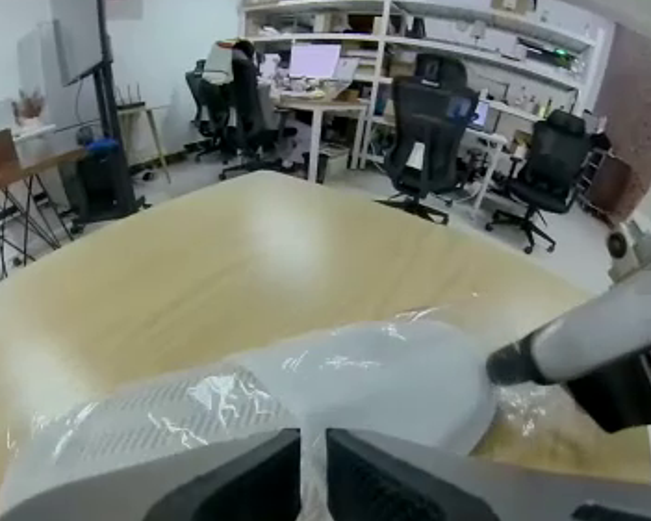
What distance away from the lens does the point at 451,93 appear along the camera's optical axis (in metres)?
1.36

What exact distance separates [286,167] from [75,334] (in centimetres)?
277.3

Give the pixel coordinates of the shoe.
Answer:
[401, 379]

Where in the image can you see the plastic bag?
(178,410)

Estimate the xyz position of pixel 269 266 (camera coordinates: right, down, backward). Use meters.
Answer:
(-0.054, 0.005, -0.269)

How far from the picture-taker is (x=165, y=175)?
100.88 inches

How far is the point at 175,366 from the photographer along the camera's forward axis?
16.4 cm

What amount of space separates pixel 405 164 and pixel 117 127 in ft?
5.49

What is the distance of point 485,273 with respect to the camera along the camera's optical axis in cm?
30.2

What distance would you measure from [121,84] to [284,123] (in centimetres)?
163.2

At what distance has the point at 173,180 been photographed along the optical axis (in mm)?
2451

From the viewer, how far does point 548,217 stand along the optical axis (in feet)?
9.58

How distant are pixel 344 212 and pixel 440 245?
0.14 meters

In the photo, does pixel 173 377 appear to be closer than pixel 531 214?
Yes

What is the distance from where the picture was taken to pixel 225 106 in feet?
7.24

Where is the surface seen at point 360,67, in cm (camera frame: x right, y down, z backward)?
(38.2, -204.1, -270.2)

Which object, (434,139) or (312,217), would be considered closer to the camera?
(312,217)

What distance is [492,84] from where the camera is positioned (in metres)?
3.29

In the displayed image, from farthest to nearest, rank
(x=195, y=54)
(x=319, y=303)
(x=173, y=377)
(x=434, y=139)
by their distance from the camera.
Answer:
(x=195, y=54)
(x=434, y=139)
(x=319, y=303)
(x=173, y=377)
